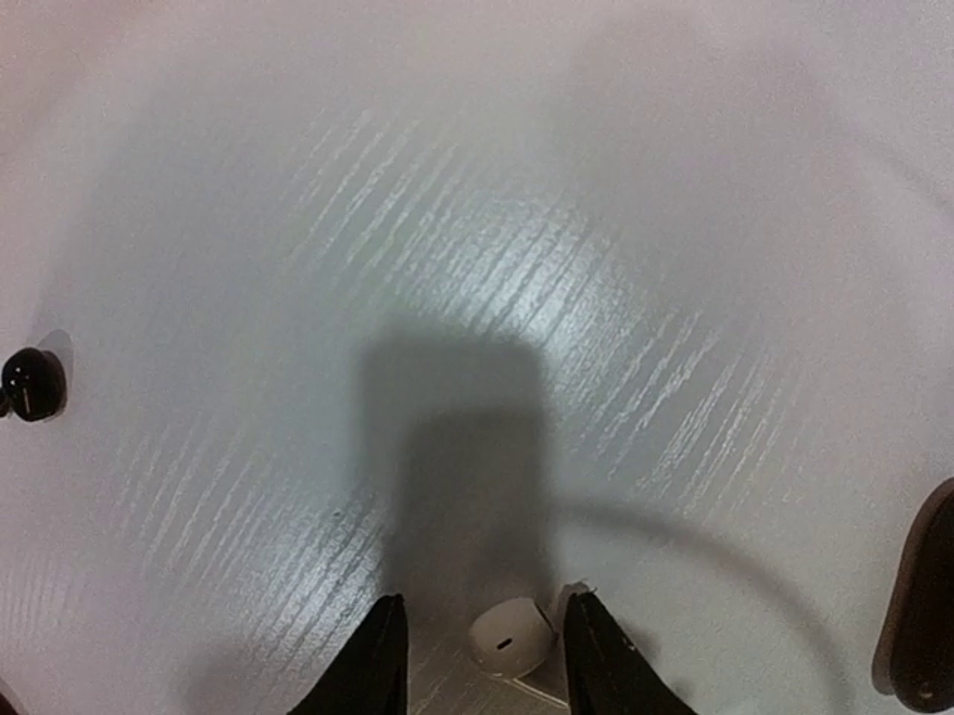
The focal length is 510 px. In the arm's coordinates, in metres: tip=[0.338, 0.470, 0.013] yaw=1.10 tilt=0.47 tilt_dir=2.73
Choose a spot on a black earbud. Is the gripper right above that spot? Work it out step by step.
Black earbud: pixel (35, 379)
Spot straight below the gripper: (485, 614)
Error right in the image ≈ -0.108 m
Error up in the image ≈ 0.048 m
Image right, in the arm's axes = (cos(yaw), sin(yaw)) = (cos(1.10), sin(1.10)) = (0.454, 0.891)
Image up, in the arm's axes = (-sin(yaw), cos(yaw)) = (-0.891, 0.454)
Move = error right · image right + error up · image up = -0.108 · (0.454, 0.891) + 0.048 · (-0.891, 0.454) = (-0.092, -0.074) m
Target = tip + move = (0.338, 0.470) + (-0.092, -0.074) = (0.246, 0.396) m
Distance to move = √((-0.092)² + (-0.074)²) = 0.118 m
Lined up (within 0.02 m)? 0.118 ≥ 0.02, so no
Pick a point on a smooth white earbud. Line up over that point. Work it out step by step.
Smooth white earbud: pixel (512, 639)
Spot straight below the gripper: (485, 614)
Error right in the image ≈ 0.005 m
Error up in the image ≈ -0.006 m
Image right, in the arm's axes = (cos(yaw), sin(yaw)) = (cos(1.10), sin(1.10)) = (0.454, 0.891)
Image up, in the arm's axes = (-sin(yaw), cos(yaw)) = (-0.891, 0.454)
Move = error right · image right + error up · image up = 0.005 · (0.454, 0.891) + (-0.006) · (-0.891, 0.454) = (0.008, 0.002) m
Target = tip + move = (0.338, 0.470) + (0.008, 0.002) = (0.346, 0.472) m
Distance to move = √(0.008² + 0.002²) = 0.008 m
Lined up before moving (within 0.02 m)? 0.008 < 0.02, so yes
